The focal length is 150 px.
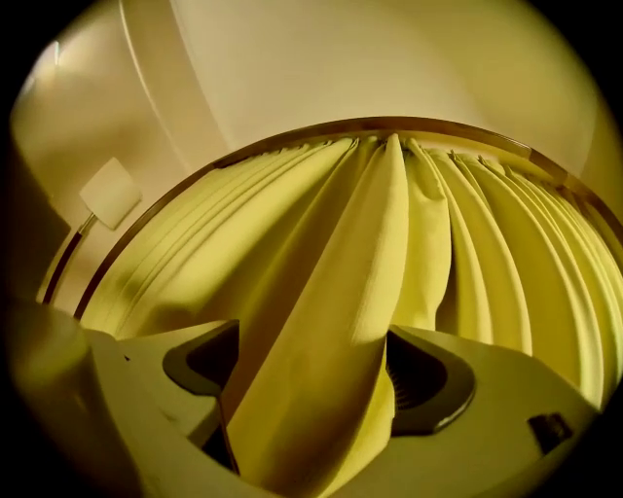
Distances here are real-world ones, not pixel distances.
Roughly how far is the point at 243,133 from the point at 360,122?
139.9 cm

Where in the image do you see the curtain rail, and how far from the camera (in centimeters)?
[292, 132], 77.8 centimeters

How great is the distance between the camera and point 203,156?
4.388 feet

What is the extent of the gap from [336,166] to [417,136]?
1.713 ft

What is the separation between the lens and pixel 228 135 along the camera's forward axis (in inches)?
55.09

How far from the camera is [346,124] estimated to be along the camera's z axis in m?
0.64

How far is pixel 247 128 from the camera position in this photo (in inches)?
49.69

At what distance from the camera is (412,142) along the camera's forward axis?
536 millimetres

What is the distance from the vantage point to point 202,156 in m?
1.33

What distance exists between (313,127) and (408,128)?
1.691 feet

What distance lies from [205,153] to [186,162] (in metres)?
0.27

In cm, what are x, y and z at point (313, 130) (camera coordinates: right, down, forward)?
(0.4, -68.3, 73.1)

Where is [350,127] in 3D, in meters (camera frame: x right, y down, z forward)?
(0.204, -0.642, 0.651)

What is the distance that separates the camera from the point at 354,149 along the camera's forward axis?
63.0 centimetres

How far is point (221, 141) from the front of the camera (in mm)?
1458
